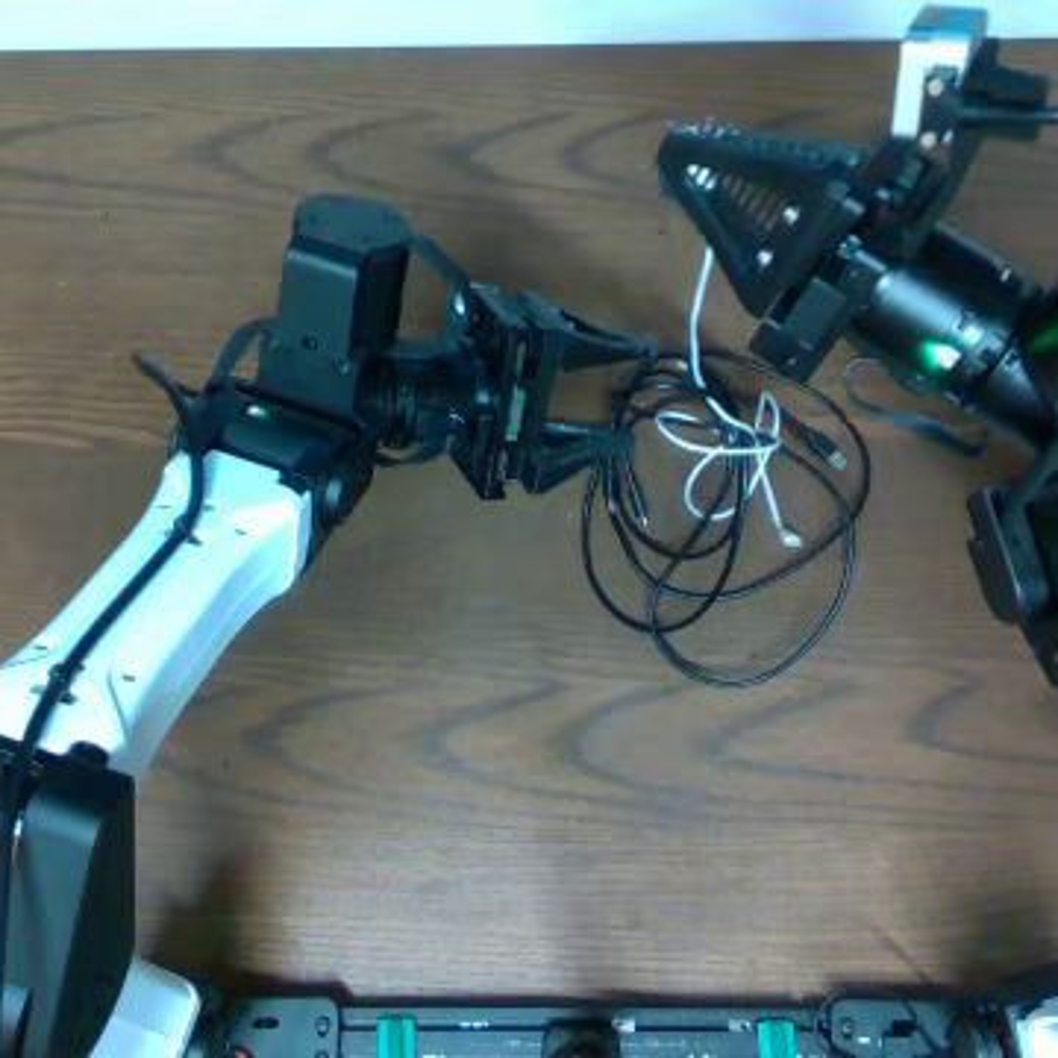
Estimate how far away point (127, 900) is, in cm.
47.4
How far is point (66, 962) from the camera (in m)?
0.434
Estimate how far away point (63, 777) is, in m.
0.434
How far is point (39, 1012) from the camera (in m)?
0.439
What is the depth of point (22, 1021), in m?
0.444
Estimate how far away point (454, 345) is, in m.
0.695
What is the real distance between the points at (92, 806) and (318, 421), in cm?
23.9
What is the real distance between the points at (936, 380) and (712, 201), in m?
0.116
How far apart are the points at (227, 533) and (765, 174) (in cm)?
25.8
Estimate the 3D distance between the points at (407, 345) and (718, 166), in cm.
20.4
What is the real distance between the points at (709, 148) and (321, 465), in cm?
21.0
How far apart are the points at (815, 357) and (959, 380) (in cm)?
6.5
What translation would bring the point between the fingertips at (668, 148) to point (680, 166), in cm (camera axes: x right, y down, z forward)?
0.4, 0.9, -0.5
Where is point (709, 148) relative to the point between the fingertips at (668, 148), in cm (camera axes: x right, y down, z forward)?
1.4, 0.4, -1.5
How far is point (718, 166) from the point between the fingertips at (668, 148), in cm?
2.6
